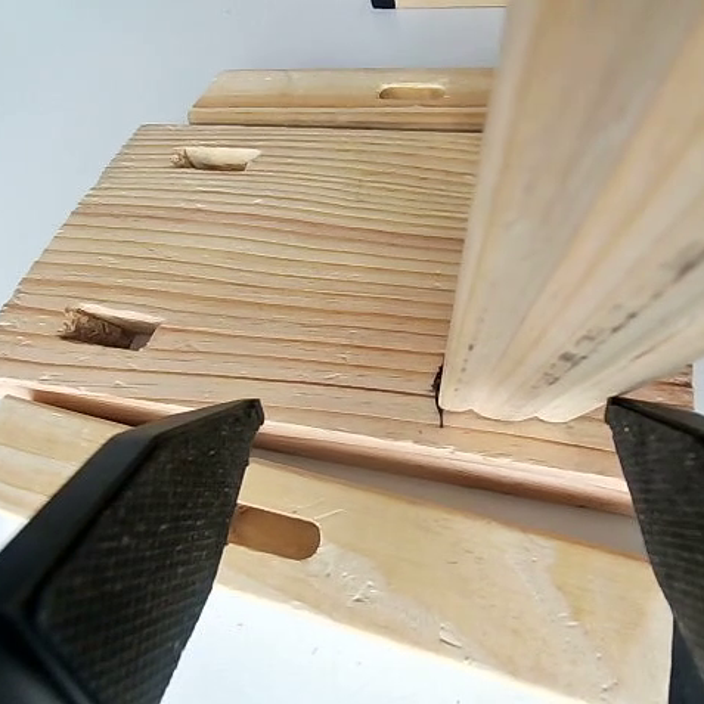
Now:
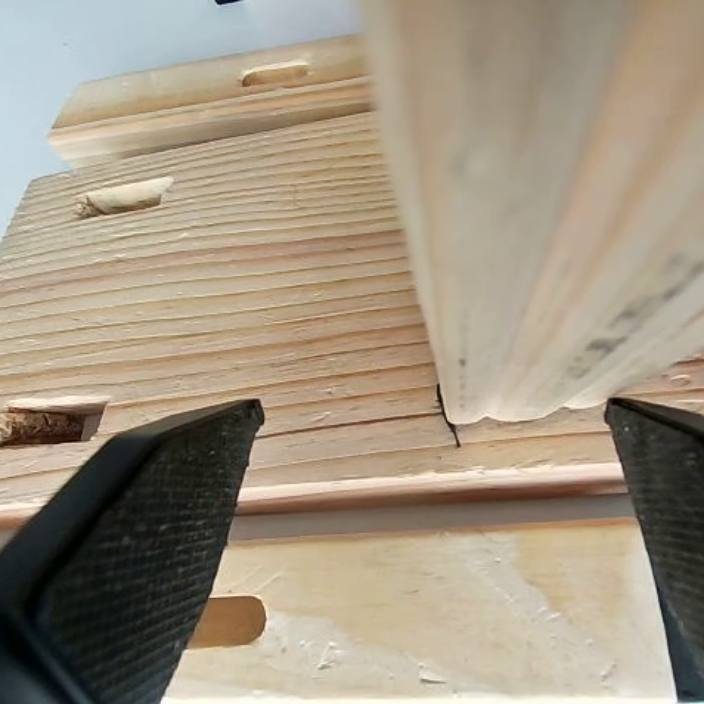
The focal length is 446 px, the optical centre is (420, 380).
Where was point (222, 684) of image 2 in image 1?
[267, 588]
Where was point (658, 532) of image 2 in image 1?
on the gripper
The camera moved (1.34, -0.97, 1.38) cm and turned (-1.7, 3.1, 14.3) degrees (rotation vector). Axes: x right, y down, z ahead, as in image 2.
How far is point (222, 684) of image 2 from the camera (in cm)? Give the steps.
In image 1: (267, 588)
Lens distortion: small
Corrected for the turn = (267, 588) rotated by (1.7, -3.1, -14.3) degrees = (297, 610)
Parallax in x = 297 - 222 = 75 px
Pixels from centre = 297 - 420 = -123 px
Depth = (focal length · move right - pixels from centre · move ahead) / parallax = (446 · 1.34 - (-123) · 1.38) / 75 = (597.64 - (-169.74)) / 75 = 767.38 / 75 = 10.2 cm
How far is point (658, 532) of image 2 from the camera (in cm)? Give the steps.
In image 1: it moves with the camera, so can't triangulate
Estimated depth ≈ 7.7 cm
